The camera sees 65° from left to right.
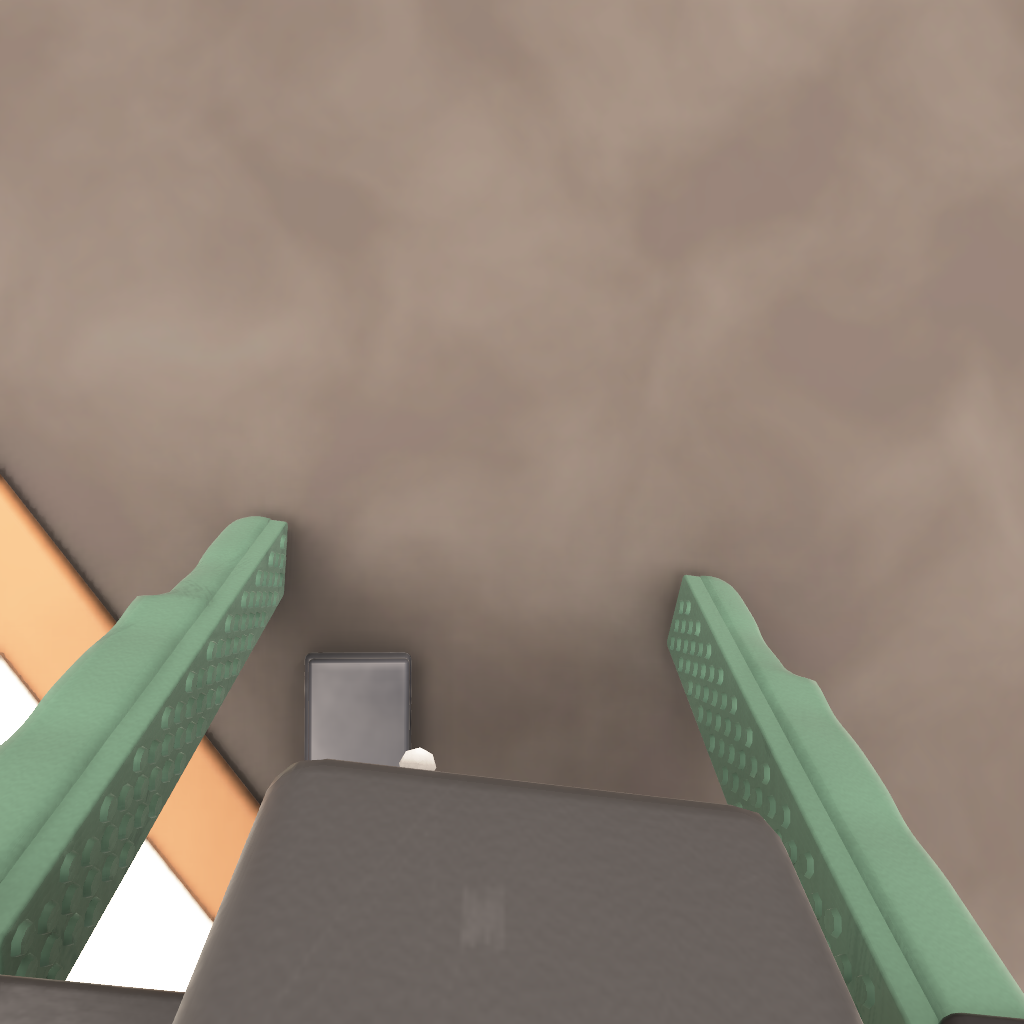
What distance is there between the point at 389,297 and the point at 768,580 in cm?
10.1

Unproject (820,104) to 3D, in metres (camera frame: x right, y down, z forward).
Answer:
(0.067, -0.088, 0.174)

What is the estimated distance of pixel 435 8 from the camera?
0.555 ft

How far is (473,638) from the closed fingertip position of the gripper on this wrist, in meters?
0.012

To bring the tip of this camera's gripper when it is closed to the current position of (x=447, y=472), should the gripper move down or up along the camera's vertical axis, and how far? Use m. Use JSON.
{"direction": "up", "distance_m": 0.023}

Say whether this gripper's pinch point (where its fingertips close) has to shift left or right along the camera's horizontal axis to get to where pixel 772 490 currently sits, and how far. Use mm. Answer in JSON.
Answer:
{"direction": "right", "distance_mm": 62}

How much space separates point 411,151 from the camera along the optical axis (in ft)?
0.555

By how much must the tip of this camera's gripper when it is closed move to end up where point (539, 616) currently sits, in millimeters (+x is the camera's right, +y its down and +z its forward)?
(12, 7, 4)

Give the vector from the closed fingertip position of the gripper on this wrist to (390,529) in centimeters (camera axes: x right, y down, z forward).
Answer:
(-2.0, -1.1, 0.2)

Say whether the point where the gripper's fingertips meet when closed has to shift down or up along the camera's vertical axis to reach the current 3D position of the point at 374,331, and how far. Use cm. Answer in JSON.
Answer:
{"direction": "up", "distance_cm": 5.3}

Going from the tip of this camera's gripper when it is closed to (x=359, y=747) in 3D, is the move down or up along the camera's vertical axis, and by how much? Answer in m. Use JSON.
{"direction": "down", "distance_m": 0.032}

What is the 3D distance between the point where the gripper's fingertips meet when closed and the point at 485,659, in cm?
1.7

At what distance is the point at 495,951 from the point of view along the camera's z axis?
3.7 cm

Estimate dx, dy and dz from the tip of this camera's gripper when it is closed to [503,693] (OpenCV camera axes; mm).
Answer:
(4, 24, 3)

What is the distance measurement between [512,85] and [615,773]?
5.82 inches

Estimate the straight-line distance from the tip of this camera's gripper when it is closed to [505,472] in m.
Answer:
0.024

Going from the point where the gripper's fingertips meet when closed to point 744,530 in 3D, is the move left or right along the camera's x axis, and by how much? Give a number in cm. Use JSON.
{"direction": "right", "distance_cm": 5.6}

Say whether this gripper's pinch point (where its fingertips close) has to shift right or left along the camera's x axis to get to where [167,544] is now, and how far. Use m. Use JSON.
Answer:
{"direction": "left", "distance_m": 0.065}

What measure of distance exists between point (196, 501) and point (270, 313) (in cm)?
4.2

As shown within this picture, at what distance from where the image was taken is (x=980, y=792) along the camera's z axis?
178 mm
